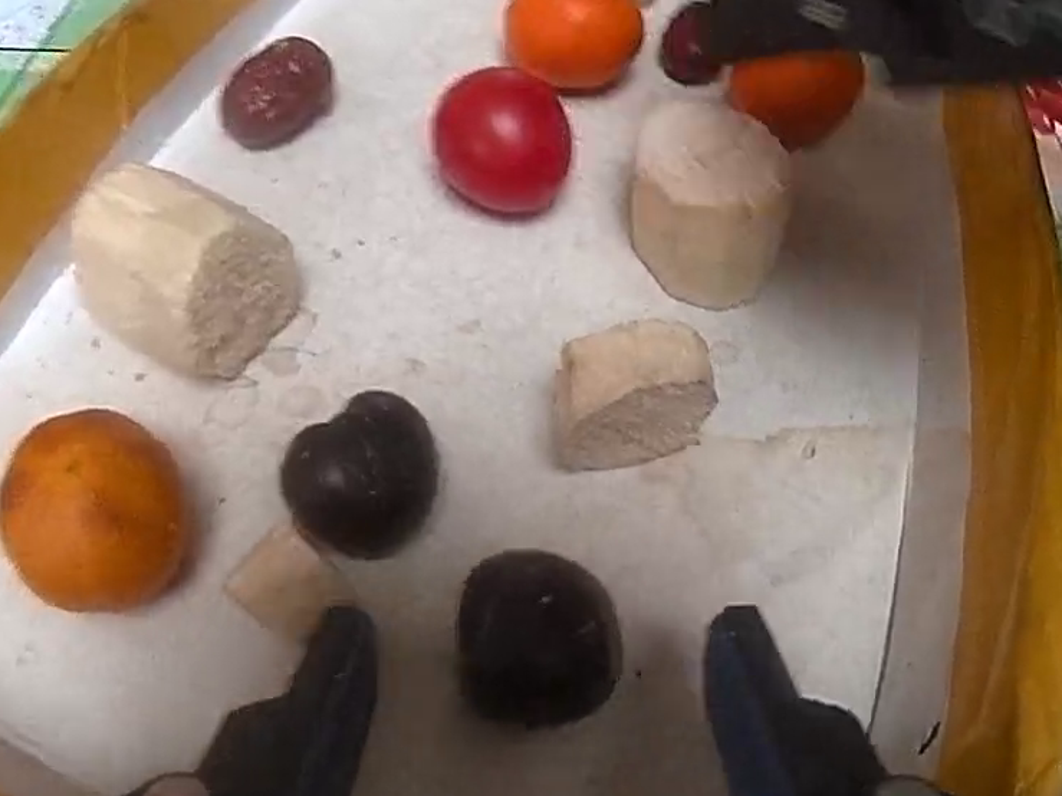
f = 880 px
### Would the red fruit located at (496, 127) need a longer hook than the orange fruit located at (89, 490) to pull it in to the camera?
yes

### Which direction should the red fruit located at (496, 127) be nudged, left or right, to bring it sideways toward the orange fruit located at (89, 490) in the picture?
left

### Suppose a robot must pull the orange fruit located at (89, 490), not push it, so it lines up with the image centre. Which side of the orange fruit located at (89, 490) should the gripper hold, left or right?
right

### In OpenGL-style texture coordinates with v = 0 at the bottom of the image, which has the greater v, the orange fruit located at (89, 490) or the red fruit located at (496, 127)?
the red fruit

